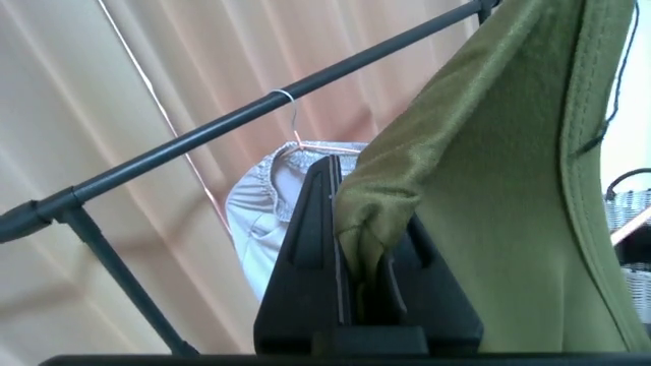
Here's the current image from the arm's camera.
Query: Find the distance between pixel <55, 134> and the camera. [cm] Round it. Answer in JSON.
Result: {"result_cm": 52}
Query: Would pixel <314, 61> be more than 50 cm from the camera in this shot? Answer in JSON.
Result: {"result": true}
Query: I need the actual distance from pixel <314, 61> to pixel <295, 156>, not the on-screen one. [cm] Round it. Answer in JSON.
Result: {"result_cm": 30}
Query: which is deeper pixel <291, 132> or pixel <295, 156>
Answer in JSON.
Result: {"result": "pixel <291, 132>"}
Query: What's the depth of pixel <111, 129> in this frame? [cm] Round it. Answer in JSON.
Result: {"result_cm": 57}
